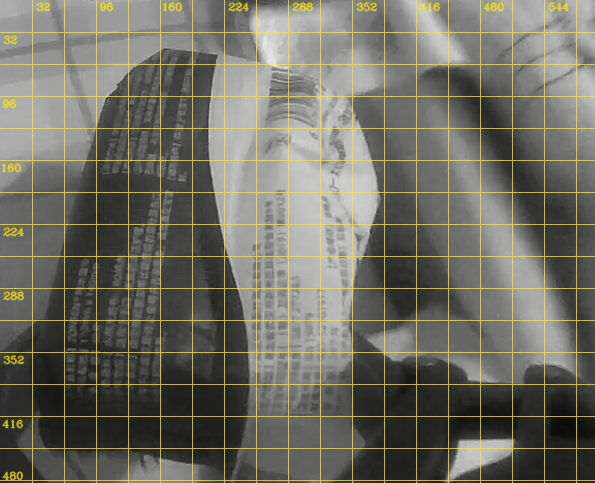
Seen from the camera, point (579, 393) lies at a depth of 0.09 meters.
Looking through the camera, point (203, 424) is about 0.12 meters away.
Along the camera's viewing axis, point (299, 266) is 0.13 meters out.
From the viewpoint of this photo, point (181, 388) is 0.11 meters away.
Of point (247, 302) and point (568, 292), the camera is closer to point (247, 302).
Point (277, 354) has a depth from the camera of 0.12 meters.
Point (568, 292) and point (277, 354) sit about 0.16 meters from each other.
